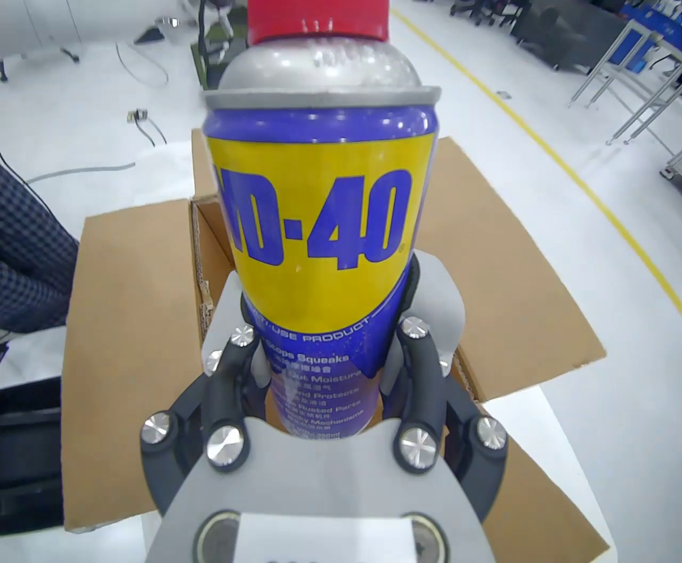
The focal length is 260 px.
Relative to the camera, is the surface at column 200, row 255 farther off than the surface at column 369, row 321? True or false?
True
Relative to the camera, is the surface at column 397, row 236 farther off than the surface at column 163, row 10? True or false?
False
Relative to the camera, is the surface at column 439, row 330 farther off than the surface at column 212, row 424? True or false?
True
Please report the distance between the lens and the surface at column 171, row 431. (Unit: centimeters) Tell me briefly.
Maybe 6.9 centimeters.
